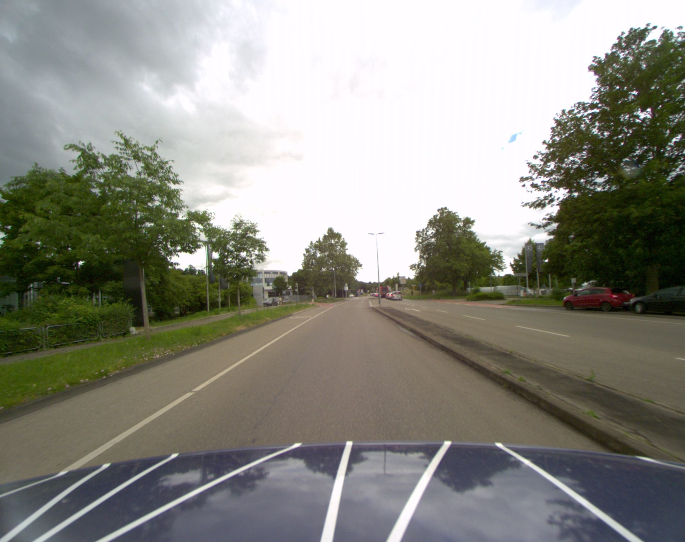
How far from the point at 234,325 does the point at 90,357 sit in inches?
286

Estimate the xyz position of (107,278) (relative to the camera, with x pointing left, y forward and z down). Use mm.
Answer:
(15997, 20316, 551)

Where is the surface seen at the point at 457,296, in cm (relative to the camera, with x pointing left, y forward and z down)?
(-2210, 5503, 502)

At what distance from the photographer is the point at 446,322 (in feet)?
51.8

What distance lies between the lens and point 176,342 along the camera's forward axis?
9.34 metres

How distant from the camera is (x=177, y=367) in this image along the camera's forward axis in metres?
7.29

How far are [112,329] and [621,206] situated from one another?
2708cm

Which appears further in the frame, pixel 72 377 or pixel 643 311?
pixel 643 311

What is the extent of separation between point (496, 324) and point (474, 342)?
5599 mm

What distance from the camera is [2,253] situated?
58.5 feet

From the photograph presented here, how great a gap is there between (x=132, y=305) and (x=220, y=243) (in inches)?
263

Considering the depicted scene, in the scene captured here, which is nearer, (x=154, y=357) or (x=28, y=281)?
(x=154, y=357)

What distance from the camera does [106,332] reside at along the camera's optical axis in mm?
14205

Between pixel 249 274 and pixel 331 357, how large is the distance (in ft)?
38.1

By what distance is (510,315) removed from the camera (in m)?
18.4

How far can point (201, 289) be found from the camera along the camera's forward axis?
109 feet

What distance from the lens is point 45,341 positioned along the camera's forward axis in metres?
11.4

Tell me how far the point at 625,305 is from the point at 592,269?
13834 mm

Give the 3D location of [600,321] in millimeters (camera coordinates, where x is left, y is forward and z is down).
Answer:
(-12330, 13369, 2422)

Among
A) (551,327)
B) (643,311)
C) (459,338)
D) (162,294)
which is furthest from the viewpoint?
(162,294)

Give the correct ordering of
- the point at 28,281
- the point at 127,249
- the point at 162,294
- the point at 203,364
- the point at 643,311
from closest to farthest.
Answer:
the point at 203,364, the point at 127,249, the point at 643,311, the point at 28,281, the point at 162,294

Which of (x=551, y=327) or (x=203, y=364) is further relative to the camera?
(x=551, y=327)

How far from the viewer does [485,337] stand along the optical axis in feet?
33.9
